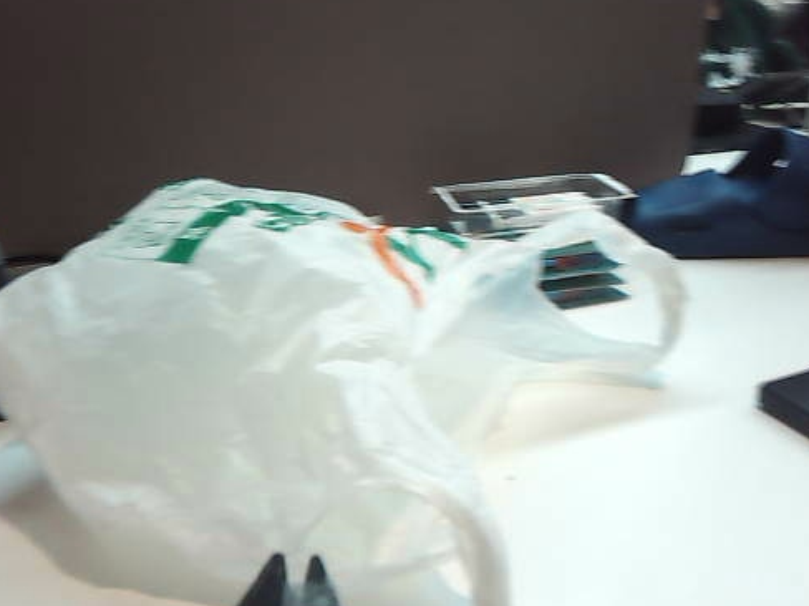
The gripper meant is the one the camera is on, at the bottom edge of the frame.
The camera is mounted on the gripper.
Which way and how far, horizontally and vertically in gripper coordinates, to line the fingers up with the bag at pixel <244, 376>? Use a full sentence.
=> To center the bag at pixel <244, 376> on the tool axis, the gripper moves 0.052m to the left and 0.137m down.
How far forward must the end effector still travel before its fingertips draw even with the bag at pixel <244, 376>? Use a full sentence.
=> To be level with the bag at pixel <244, 376>, the gripper must still advance 0.231m.
